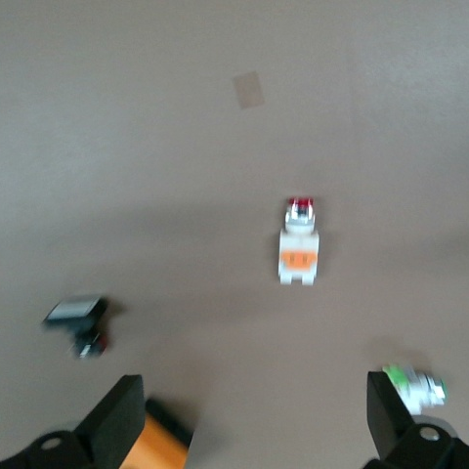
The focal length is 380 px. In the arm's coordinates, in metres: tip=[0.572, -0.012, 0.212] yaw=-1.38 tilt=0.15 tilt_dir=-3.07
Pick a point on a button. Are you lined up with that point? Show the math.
Button: pixel (298, 249)
Spot straight below the gripper: (275, 246)
Offset right in the image ≈ 0.023 m
Offset up in the image ≈ 0.004 m
Image right, in the arm's axes = (cos(yaw), sin(yaw)) = (cos(-1.38), sin(-1.38)) = (0.190, -0.982)
Image up, in the arm's axes = (-sin(yaw), cos(yaw)) = (0.982, 0.190)
Move = offset right * image right + offset up * image up = 0.023 * (0.190, -0.982) + 0.004 * (0.982, 0.190) = (0.008, -0.022) m
New position = tip + move = (0.572, -0.012) + (0.008, -0.022) = (0.580, -0.034) m
Length of the move = sqrt(0.008^2 + (-0.022)^2) = 0.023 m
Lined up (within 0.02 m)? 0.023 >= 0.02, so no
